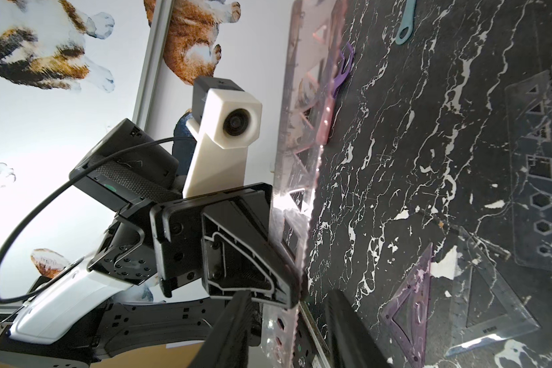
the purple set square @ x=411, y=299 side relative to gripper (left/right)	Right
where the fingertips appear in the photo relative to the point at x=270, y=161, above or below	Below
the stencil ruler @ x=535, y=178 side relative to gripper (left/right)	Right
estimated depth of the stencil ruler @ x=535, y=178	0.191 m
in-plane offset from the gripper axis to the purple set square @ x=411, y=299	Right: 0.142 m, down: 0.154 m
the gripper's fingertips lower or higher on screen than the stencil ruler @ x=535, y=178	Lower
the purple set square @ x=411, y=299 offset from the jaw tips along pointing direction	0.112 m
